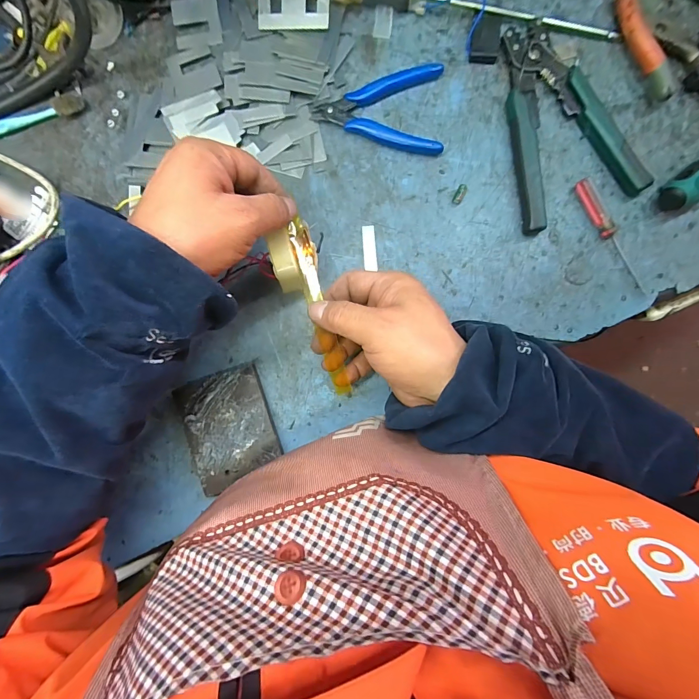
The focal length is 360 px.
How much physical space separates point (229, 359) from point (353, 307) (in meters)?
0.152

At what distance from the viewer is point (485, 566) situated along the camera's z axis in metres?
0.169

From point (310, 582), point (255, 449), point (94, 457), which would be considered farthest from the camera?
point (255, 449)

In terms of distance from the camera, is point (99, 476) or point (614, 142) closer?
point (99, 476)

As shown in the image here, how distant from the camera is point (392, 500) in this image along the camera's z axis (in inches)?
7.77

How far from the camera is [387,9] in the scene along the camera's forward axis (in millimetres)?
357

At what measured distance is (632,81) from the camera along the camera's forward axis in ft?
1.149

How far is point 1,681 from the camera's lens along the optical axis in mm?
165

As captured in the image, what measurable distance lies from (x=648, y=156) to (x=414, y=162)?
0.217 metres

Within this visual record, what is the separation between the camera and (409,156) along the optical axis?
0.350 meters

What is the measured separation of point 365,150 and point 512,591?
14.18 inches

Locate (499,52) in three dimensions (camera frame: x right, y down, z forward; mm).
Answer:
(137, -273, 347)

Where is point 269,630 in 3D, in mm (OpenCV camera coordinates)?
(-36, 125, 151)

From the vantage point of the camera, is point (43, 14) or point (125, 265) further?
point (43, 14)

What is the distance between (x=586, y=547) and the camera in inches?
6.43

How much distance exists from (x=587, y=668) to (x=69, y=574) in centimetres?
28.8

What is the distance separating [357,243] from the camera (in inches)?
13.68

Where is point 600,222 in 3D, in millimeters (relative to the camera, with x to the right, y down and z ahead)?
(228, -114, 339)

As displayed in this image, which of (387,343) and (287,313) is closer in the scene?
(387,343)

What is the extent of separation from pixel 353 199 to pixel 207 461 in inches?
11.20

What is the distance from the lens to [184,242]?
0.659 ft

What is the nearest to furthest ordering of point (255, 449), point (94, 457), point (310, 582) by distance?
point (310, 582), point (94, 457), point (255, 449)

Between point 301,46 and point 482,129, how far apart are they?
0.187 meters
